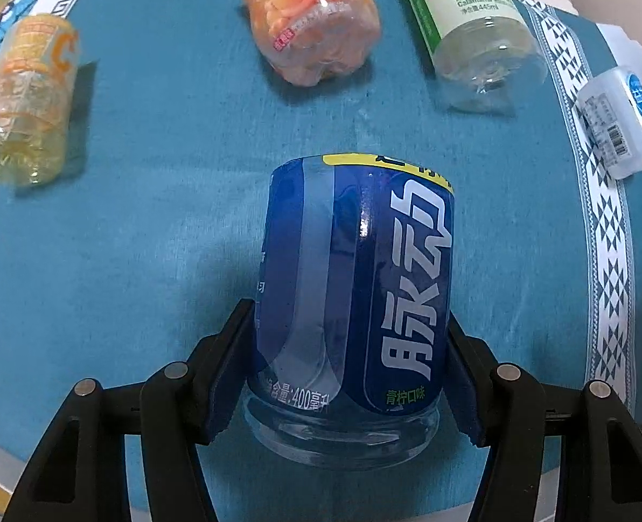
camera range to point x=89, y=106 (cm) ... 14.2
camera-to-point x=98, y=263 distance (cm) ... 13.6
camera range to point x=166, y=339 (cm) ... 13.7
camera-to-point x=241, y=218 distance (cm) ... 14.7
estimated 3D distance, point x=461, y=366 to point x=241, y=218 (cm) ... 11.0
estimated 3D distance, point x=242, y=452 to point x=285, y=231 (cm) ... 11.2
